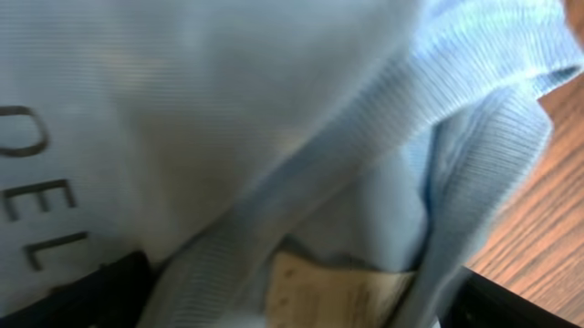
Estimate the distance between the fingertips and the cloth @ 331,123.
About 0.048m

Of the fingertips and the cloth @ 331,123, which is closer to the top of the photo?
The cloth @ 331,123

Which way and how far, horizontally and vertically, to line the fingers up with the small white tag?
Right 0.010m, down 0.003m

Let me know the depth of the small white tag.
About 0.089m

